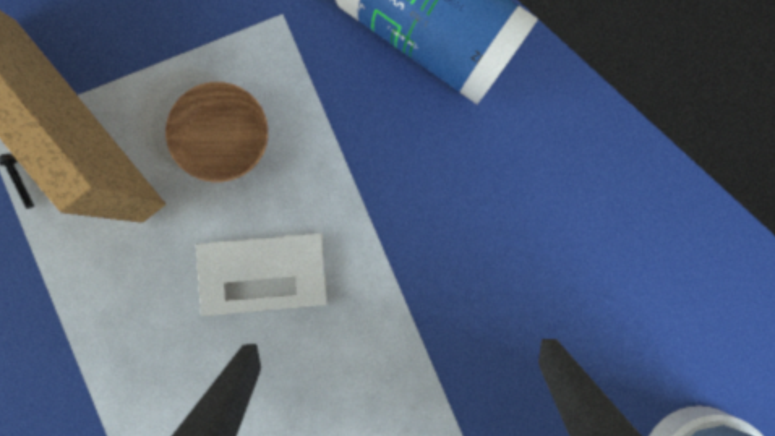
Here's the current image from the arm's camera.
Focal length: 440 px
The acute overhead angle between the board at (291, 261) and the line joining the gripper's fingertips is 4°.
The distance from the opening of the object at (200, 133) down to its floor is 1.7 cm.
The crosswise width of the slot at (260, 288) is 1.4 cm.
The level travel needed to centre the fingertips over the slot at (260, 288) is 8.6 cm.
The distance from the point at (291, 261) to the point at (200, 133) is 11.6 cm.
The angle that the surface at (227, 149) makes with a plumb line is 90°.
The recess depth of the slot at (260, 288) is 0.8 cm.
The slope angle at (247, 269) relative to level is 0°.
